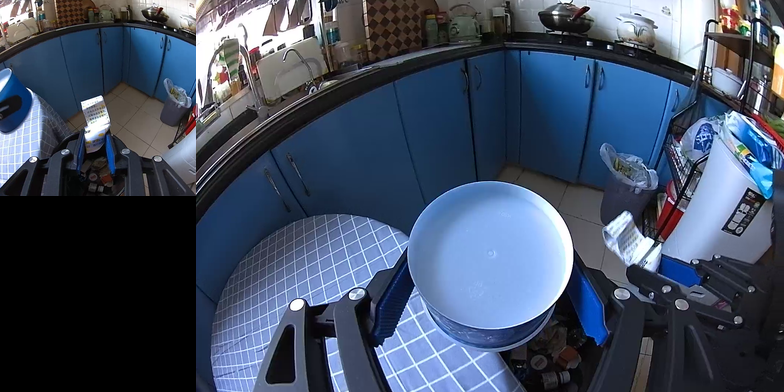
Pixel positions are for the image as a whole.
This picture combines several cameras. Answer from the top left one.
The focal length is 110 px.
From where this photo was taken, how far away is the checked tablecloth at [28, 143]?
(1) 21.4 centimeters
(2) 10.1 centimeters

1

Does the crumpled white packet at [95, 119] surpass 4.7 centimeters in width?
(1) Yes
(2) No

2

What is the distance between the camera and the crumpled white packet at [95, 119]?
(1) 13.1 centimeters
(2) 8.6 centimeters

1

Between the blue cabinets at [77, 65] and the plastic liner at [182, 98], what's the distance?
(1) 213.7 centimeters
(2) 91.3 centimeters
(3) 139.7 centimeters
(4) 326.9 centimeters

2

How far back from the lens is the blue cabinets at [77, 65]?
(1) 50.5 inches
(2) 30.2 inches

2

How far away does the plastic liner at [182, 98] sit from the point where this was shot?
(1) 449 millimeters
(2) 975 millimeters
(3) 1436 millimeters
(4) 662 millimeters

4

